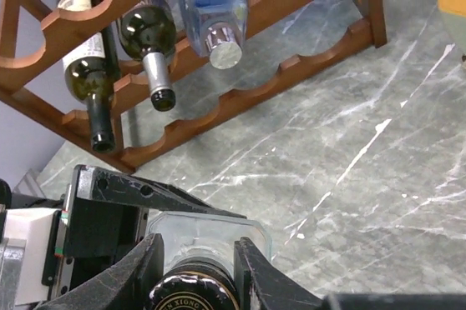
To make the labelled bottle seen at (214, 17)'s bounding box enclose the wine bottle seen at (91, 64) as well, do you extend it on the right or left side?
left

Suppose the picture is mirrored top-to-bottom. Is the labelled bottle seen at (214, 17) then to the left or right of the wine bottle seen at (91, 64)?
right

